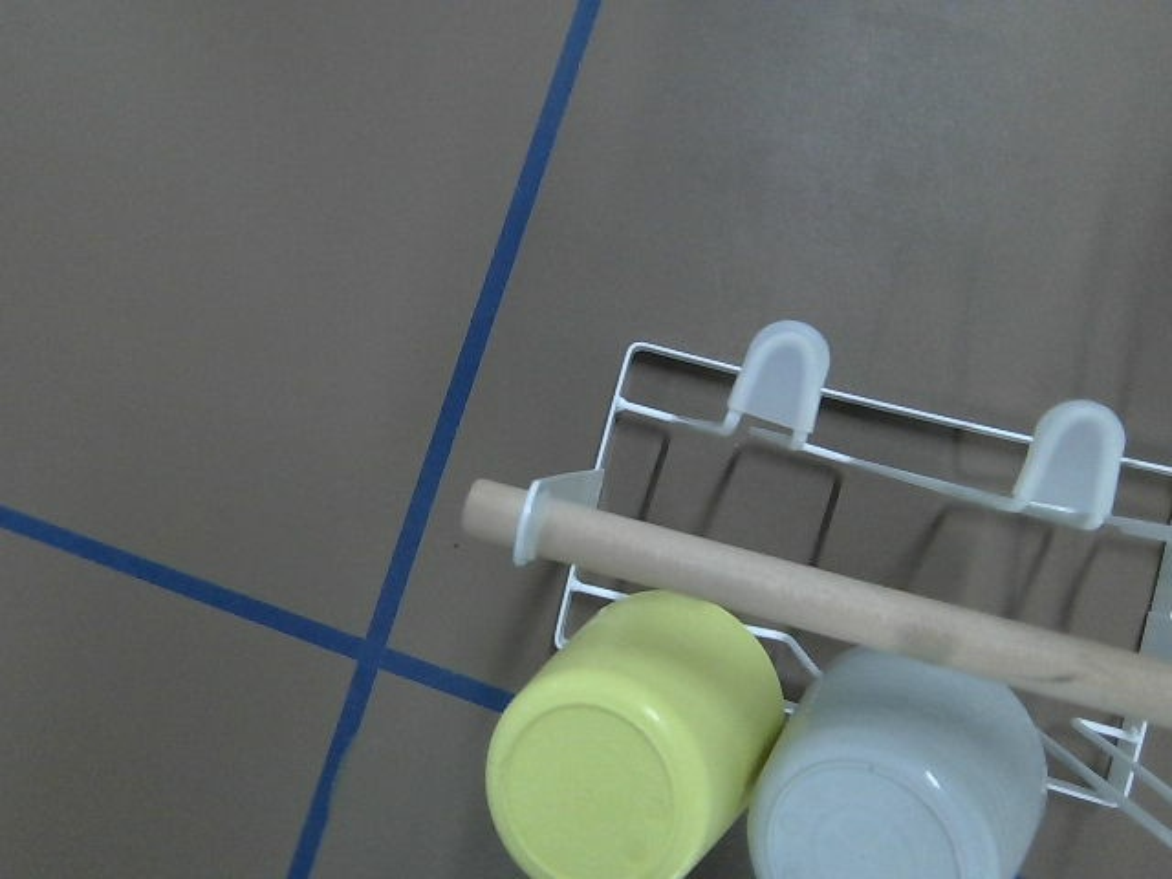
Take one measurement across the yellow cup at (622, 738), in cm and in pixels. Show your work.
Actual size ≈ 5.9 cm
Edges: (544, 665), (723, 833)
Apparent size = √((723 − 544)² + (833 − 665)²) = 245 px
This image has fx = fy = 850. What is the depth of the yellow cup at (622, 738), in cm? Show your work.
Depth = focal length × actual size ÷ apparent size = 850 × 5.9 ÷ 245 = 20.5 cm
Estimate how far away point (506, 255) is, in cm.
37.1
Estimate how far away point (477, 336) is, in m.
0.371
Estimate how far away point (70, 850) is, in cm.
38.3
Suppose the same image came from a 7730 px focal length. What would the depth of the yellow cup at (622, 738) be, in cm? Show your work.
Depth = focal length × actual size ÷ apparent size = 7730 × 5.9 ÷ 245 = 186.2 cm
